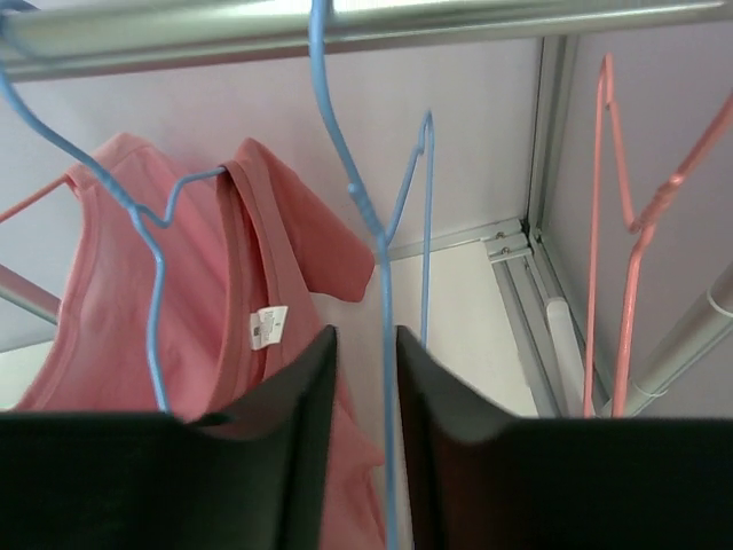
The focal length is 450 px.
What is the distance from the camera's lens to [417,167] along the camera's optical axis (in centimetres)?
58.5

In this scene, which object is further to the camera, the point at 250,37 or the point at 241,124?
the point at 241,124

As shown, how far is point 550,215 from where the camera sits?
2.153ft

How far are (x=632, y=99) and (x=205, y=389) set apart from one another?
45.9 centimetres

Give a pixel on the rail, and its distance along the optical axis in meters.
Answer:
(458, 21), 0.109 meters

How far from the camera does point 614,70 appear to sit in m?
0.40

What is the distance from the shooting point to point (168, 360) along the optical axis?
38.1 centimetres

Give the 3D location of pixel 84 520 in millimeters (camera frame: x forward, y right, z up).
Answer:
(30, -19, -16)

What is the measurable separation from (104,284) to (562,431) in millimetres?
363

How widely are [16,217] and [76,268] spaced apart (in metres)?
0.35

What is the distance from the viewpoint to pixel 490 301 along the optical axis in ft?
2.09

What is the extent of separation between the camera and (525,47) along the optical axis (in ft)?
1.52

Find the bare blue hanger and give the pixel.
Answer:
(384, 288)

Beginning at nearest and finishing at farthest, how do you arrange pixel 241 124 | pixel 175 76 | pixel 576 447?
pixel 576 447
pixel 175 76
pixel 241 124

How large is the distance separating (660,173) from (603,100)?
0.342 ft

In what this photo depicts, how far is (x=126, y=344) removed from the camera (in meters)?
0.34

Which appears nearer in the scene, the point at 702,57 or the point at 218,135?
the point at 702,57

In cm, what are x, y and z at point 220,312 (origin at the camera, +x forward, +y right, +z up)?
(46.6, -15.8, -3.6)

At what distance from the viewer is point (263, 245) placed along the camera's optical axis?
31.2cm
